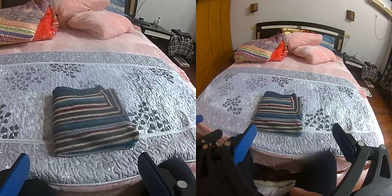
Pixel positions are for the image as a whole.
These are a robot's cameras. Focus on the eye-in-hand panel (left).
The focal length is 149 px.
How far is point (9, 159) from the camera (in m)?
0.40
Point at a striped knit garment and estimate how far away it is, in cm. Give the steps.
Location: (92, 121)
Edge pixels: (52, 122), (128, 116)
Size in pixels = sqrt((128 - 52)^2 + (122 - 116)^2) = 76 px
Real size: about 25.6 cm
Distance from the camera = focal length * real size / size in pixels = 149 * 25.6 / 76 = 50.2 cm
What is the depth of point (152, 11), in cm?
168.8
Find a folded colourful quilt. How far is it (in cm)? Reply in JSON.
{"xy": [6, 26], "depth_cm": 78.1}
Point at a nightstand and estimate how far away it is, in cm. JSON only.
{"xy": [156, 32], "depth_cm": 164.4}
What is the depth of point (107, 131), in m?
0.46
